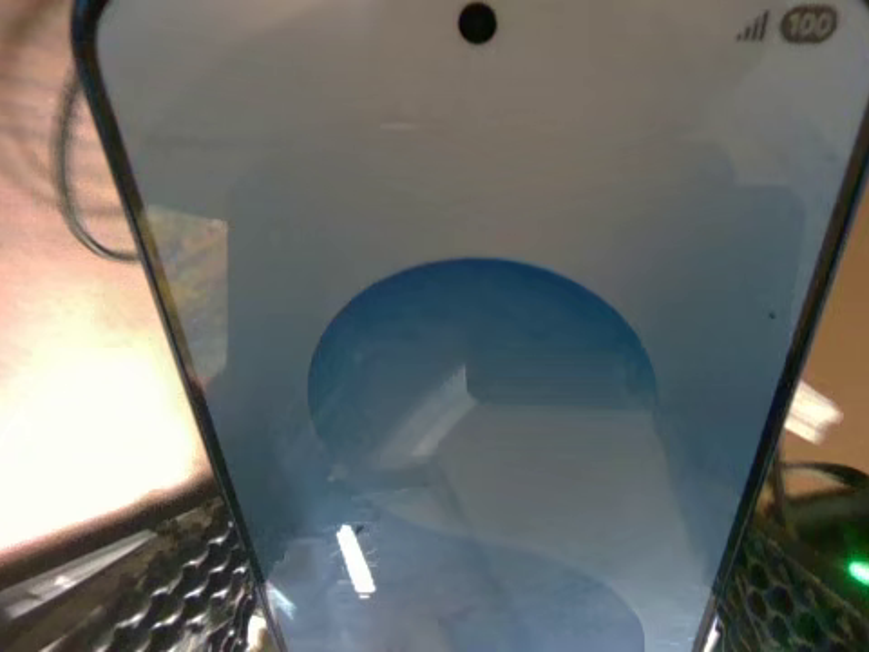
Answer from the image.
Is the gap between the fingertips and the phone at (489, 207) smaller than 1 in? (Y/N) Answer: N.
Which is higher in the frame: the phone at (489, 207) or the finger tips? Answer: The phone at (489, 207).
